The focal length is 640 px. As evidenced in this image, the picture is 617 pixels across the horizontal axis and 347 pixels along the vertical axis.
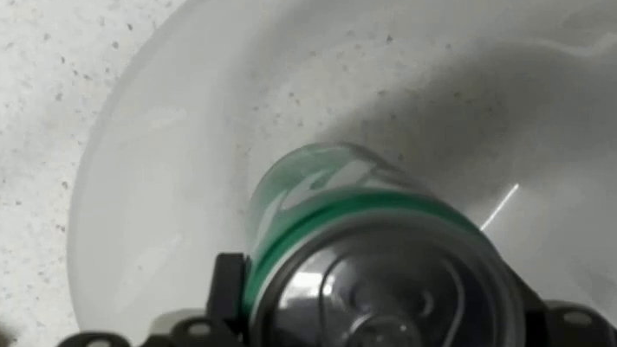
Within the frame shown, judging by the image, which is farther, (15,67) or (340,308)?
(15,67)

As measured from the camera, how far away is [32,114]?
232 mm

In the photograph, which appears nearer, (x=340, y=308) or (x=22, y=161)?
(x=340, y=308)

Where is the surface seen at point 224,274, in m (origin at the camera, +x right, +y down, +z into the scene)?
(-0.020, 0.024, 0.147)

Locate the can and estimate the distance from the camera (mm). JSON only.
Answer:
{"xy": [379, 303], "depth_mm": 131}

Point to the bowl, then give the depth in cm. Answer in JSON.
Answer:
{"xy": [162, 137], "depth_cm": 23.5}

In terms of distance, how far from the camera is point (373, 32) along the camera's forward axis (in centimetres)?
23.2

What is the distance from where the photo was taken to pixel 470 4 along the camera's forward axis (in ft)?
0.760

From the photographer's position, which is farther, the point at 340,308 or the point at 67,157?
the point at 67,157

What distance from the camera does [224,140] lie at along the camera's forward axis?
0.239m

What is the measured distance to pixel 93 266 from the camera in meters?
0.247

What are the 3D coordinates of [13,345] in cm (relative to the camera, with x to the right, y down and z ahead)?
(-13.0, 7.6, 26.4)

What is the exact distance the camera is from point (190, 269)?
0.247 meters

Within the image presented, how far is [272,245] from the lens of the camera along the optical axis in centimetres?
13.5

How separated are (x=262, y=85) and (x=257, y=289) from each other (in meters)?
0.117

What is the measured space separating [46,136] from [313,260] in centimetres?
14.9

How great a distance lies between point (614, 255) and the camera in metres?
0.270

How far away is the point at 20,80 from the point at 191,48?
6.5cm

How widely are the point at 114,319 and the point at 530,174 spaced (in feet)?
0.572
